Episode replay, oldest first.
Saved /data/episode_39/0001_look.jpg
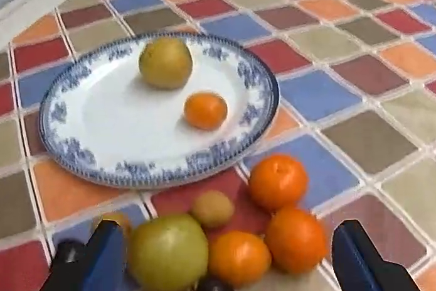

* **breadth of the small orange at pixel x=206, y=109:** 3.7 centimeters.
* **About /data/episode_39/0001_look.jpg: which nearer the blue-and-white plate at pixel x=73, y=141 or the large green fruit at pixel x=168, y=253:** The large green fruit.
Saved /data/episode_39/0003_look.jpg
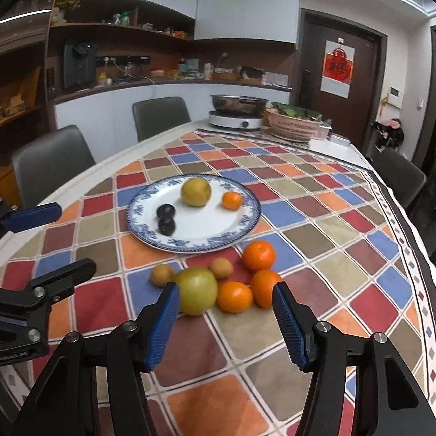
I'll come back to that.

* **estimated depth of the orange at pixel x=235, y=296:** 19.7 centimeters.
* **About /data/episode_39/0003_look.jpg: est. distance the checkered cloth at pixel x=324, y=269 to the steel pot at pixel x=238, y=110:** 75.6 centimeters.
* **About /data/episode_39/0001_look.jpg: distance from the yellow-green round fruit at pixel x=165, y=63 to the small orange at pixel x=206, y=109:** 6.2 centimeters.
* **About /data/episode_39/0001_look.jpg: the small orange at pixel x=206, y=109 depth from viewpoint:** 31.1 centimeters.
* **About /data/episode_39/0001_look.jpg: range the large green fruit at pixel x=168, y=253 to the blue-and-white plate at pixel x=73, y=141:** 15.6 centimeters.
